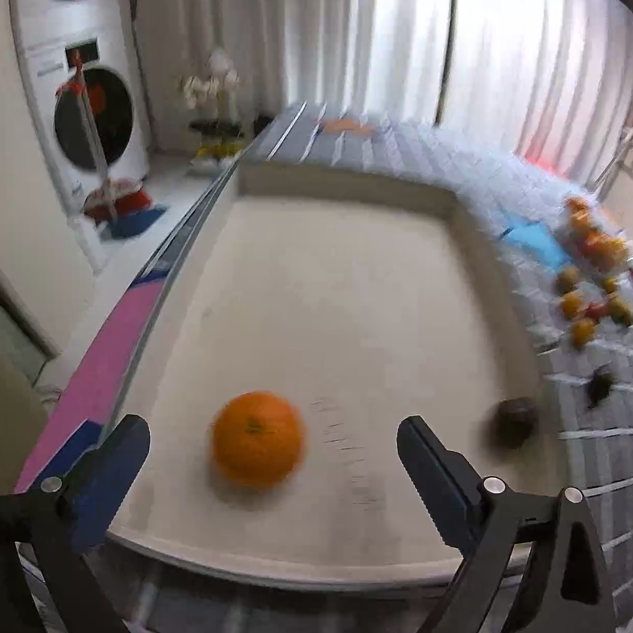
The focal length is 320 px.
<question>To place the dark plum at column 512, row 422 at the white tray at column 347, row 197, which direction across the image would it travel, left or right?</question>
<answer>left</answer>
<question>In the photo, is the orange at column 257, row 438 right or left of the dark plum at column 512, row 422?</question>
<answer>left</answer>
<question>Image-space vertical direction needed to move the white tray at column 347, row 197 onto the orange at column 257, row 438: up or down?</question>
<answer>down</answer>
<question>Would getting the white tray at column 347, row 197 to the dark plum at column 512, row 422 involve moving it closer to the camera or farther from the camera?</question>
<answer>closer</answer>
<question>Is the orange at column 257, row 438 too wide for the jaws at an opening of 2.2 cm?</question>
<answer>yes</answer>
